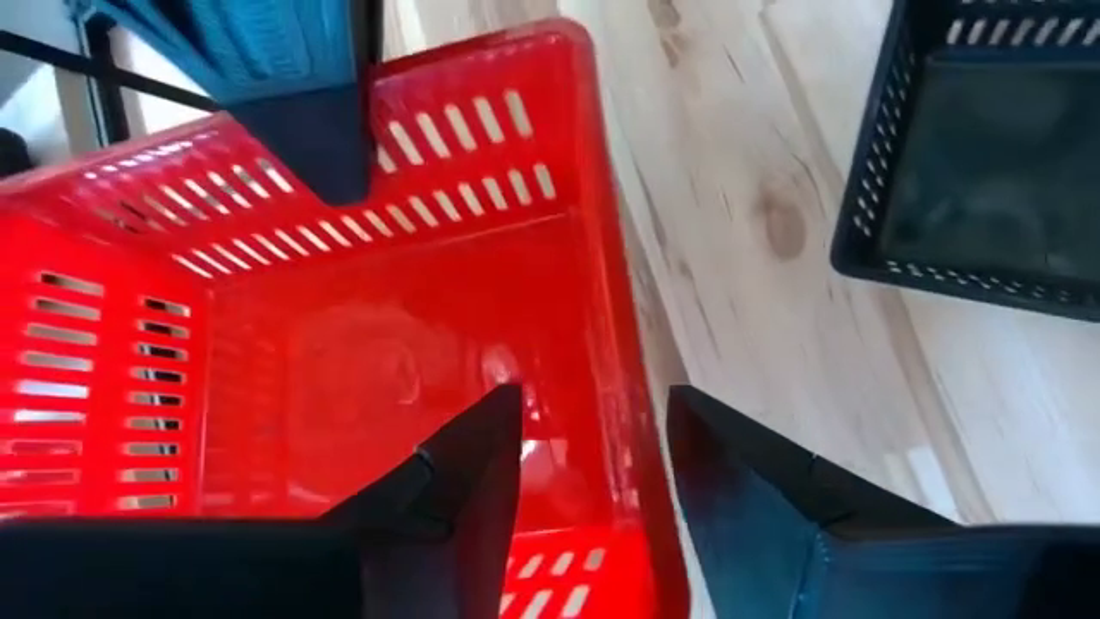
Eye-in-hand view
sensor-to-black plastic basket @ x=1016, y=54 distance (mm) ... 215
